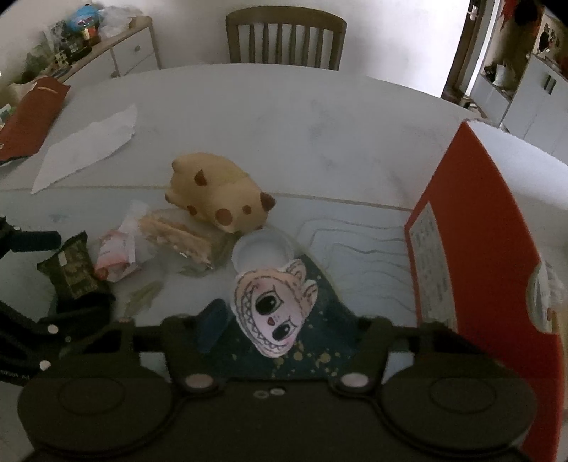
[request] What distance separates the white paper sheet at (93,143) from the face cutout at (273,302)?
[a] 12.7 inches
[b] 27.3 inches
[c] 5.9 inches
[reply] a
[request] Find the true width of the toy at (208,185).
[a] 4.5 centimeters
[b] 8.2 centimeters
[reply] a
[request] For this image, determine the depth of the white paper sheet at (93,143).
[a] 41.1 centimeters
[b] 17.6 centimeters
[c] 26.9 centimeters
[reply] c
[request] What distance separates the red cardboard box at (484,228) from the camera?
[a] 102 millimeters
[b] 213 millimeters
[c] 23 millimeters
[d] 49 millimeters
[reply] a
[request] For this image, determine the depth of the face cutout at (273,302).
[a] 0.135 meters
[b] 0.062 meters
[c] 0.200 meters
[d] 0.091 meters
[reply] a
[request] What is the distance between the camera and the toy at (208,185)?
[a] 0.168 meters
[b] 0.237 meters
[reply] a
